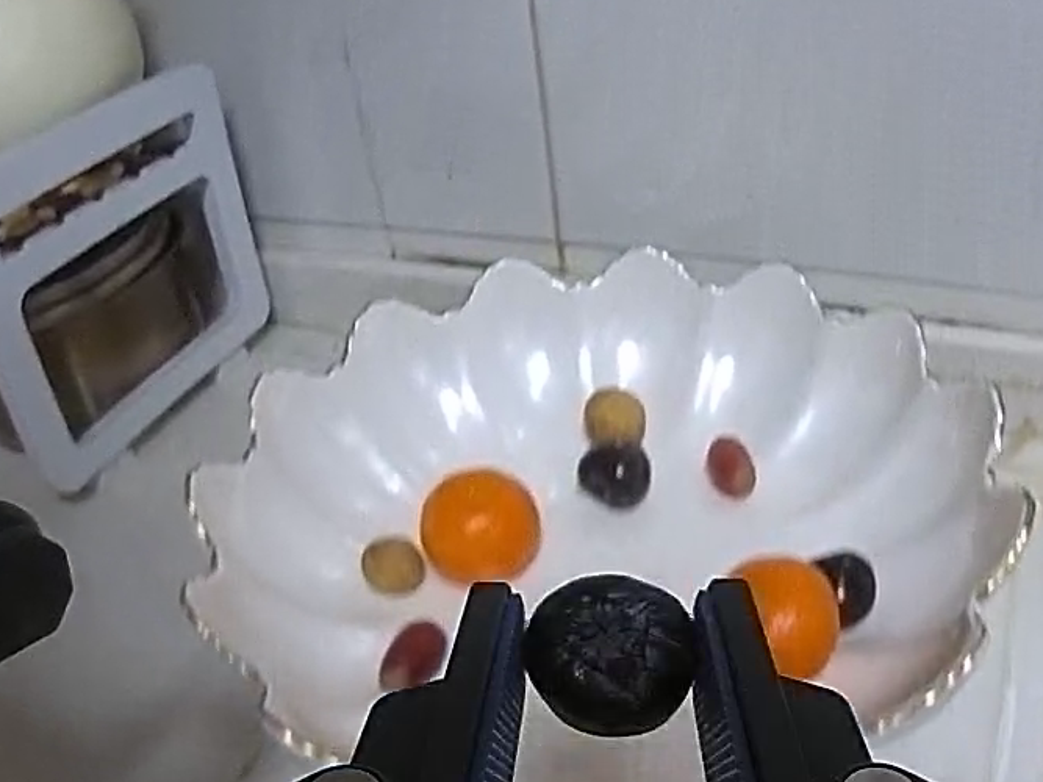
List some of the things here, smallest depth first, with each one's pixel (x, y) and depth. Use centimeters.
- orange fruit: [795, 601]; 28.2 cm
- brown round fruit: [416, 654]; 30.6 cm
- orange fruit: [476, 524]; 33.9 cm
- brown round fruit: [388, 565]; 34.3 cm
- brown round fruit: [731, 469]; 38.5 cm
- brown round fruit: [612, 415]; 40.6 cm

